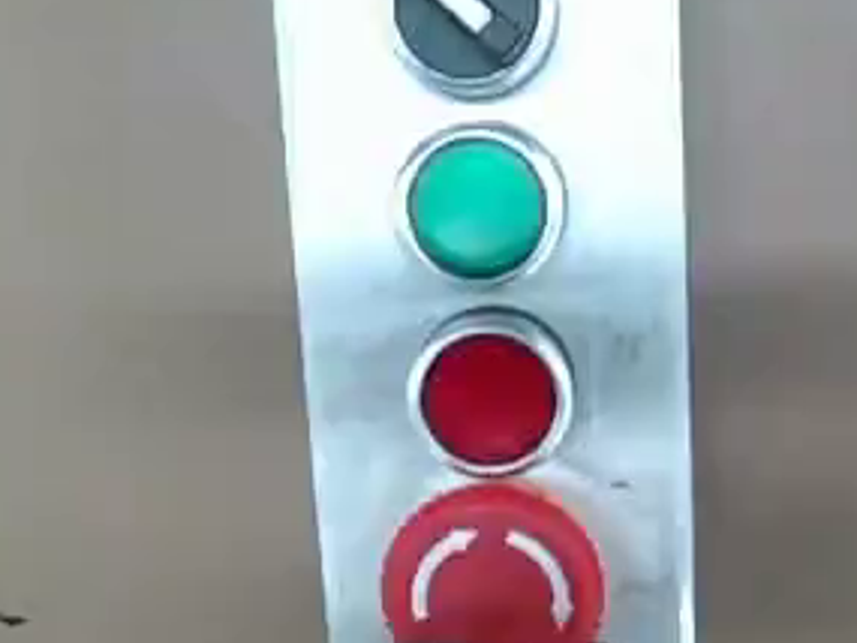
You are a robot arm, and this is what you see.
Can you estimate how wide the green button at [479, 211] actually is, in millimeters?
About 23mm.
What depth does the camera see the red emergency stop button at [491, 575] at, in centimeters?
It's roughly 19.9cm from the lens.
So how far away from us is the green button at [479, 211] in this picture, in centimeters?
Close to 19.8cm.
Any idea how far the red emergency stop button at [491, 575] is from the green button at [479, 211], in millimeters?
62mm
